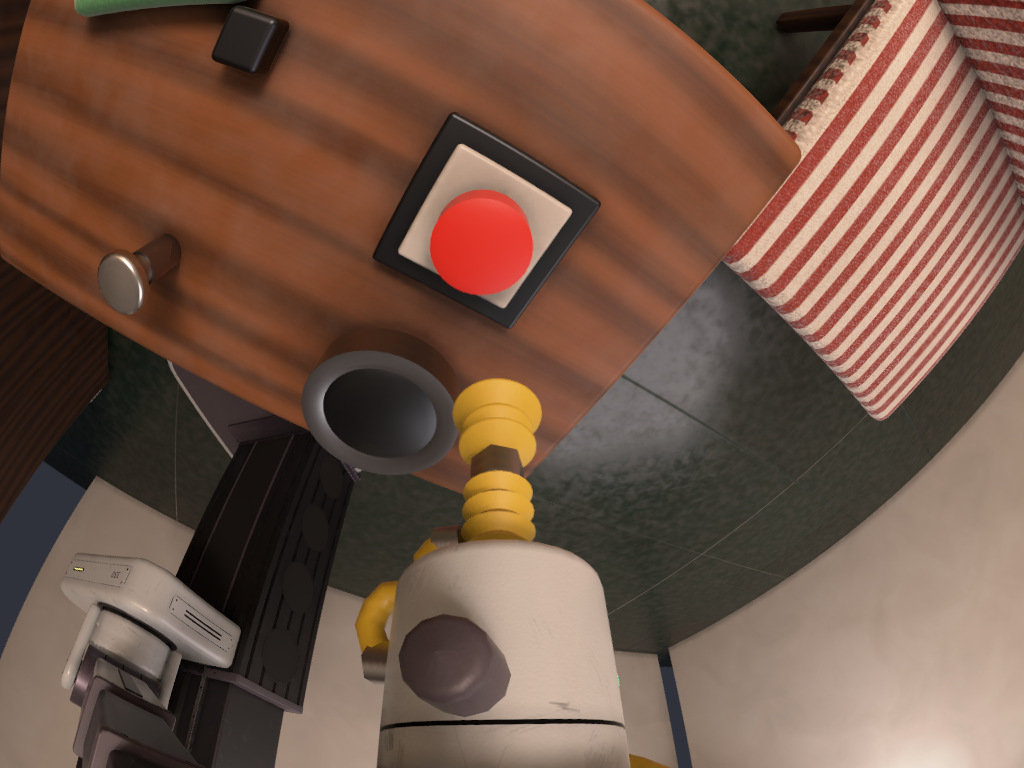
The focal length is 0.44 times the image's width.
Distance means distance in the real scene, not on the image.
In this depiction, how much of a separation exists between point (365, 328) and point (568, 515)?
1.575 metres

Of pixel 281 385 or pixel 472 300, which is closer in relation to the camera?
pixel 472 300

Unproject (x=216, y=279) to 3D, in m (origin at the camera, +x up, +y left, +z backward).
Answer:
(0.075, 0.212, -0.265)

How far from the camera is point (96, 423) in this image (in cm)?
138.0

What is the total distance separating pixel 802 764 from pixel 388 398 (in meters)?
3.034

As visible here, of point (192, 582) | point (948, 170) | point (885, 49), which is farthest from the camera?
point (192, 582)

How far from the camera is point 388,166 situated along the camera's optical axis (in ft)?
0.761

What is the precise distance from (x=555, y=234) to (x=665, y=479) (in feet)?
5.084

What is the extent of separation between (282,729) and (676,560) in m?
2.057

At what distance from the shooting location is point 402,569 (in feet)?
6.397

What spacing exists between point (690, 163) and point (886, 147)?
1.934 ft

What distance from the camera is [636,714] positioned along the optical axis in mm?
2401

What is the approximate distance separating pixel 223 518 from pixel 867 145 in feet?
4.784

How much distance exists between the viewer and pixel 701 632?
8.794ft

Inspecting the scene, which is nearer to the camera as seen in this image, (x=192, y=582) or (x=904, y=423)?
(x=192, y=582)

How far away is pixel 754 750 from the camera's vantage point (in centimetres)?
179.7

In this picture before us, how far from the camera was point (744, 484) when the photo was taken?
1671 millimetres

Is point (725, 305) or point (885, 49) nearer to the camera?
point (885, 49)

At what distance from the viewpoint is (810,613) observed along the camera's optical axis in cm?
204.1

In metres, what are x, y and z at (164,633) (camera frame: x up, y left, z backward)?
(-0.393, 0.547, -0.472)

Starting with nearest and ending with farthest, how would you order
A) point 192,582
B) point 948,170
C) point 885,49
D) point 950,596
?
point 885,49 → point 948,170 → point 192,582 → point 950,596

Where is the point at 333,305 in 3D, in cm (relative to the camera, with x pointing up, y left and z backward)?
(5.3, 12.2, -28.4)

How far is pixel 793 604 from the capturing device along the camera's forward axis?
7.148ft
